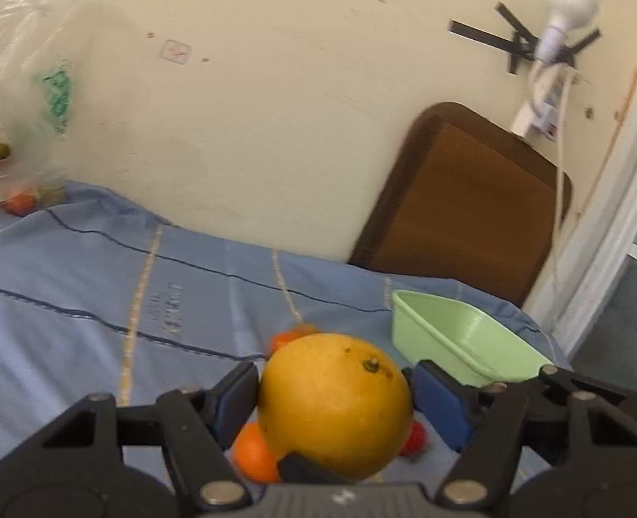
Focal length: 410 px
- How far does the blue tablecloth at (30, 303) lie from the point of view of this shot?
(a) 6 inches
(b) 10 inches
- (b) 10 inches
- How far does the spot at pixel (148, 273) sit from the blue tablecloth at (30, 303)?
(a) 3 inches
(b) 2 inches
(c) 5 inches
- (c) 5 inches
- Tell me the distance from the camera to the spot at pixel (148, 273).
(a) 7 inches
(b) 10 inches
(c) 5 inches
(d) 15 inches
- (d) 15 inches
- Tell me whether the spot at pixel (112, 126) is closer to the camera than the spot at pixel (343, 207).
(a) No
(b) Yes
- (b) Yes
- I'd like to know how much farther the spot at pixel (532, 221) is than the spot at pixel (323, 291) from where the camera is.
(a) 5 inches
(b) 2 inches
(c) 1 inch
- (a) 5 inches
- Which is closer to where the photo was taken from, the spot at pixel (605, 380) or the spot at pixel (337, 25)?
(a) the spot at pixel (337, 25)
(b) the spot at pixel (605, 380)
- (a) the spot at pixel (337, 25)
